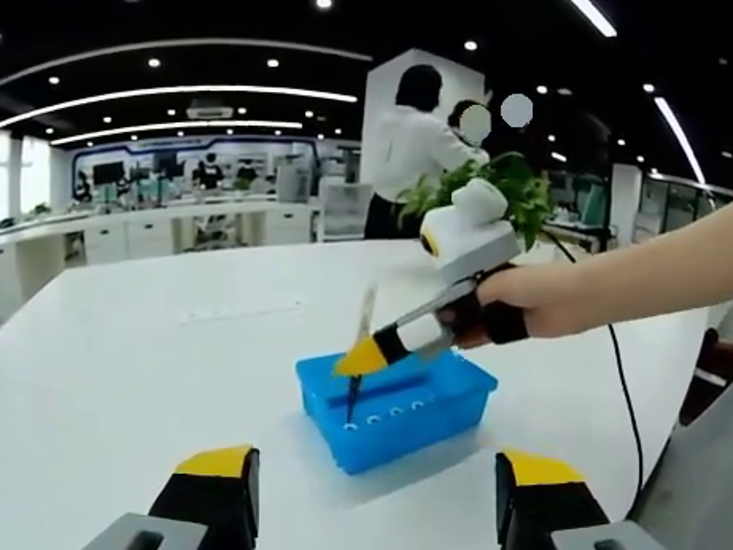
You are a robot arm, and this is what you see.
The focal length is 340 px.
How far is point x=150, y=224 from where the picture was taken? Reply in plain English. The camera is separated from point x=150, y=224 by 2.173 m.
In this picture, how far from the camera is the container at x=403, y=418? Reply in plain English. The range from the camera to the container at x=403, y=418 is 0.249 m.
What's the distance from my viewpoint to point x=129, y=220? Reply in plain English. Along the camera's viewing axis, point x=129, y=220 is 2.102 m out.
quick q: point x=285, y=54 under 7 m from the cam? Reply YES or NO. YES
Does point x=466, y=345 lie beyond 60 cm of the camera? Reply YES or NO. NO
